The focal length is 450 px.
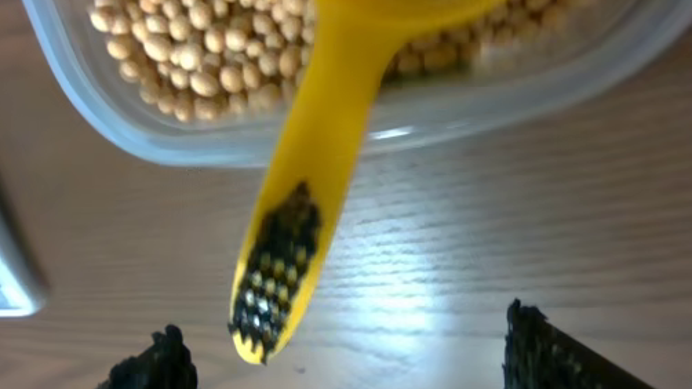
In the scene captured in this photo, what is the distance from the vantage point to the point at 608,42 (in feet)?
0.29

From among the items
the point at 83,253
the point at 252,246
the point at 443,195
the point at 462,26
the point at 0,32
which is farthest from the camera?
the point at 83,253

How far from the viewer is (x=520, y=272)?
0.18 m

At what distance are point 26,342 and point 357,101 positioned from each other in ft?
1.04

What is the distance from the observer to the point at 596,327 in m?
0.18

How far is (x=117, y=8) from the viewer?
0.13 metres

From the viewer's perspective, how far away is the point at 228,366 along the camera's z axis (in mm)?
247

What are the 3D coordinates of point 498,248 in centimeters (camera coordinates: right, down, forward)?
(6.1, 2.2, 18.2)

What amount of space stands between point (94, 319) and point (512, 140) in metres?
0.25

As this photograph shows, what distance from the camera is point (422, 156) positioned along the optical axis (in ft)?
0.58

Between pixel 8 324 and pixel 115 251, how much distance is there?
0.13 metres

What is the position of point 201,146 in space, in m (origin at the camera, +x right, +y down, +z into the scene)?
(-0.039, -0.013, 0.119)

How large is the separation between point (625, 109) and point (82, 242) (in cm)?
26.6

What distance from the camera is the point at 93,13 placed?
0.12m

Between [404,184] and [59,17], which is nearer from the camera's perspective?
[59,17]

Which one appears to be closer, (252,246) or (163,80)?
(252,246)

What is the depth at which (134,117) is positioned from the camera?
0.13 metres

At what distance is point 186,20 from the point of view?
127mm

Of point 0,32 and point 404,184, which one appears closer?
point 404,184

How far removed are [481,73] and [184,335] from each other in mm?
216

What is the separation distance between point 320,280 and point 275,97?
109mm

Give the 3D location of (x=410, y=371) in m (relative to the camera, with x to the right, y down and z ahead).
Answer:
(0.031, 0.085, 0.214)

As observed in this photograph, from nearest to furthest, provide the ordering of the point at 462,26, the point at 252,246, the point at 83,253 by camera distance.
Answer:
the point at 252,246
the point at 462,26
the point at 83,253
